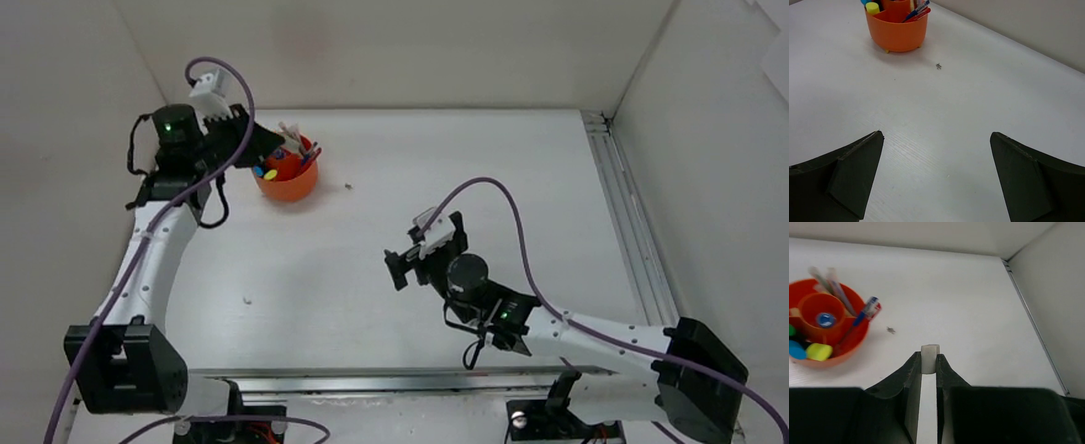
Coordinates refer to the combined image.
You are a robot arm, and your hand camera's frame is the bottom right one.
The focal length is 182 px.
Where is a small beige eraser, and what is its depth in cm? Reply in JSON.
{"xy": [930, 356], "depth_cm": 14.3}
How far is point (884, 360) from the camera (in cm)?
41.7
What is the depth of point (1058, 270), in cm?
75.5
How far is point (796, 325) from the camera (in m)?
0.27
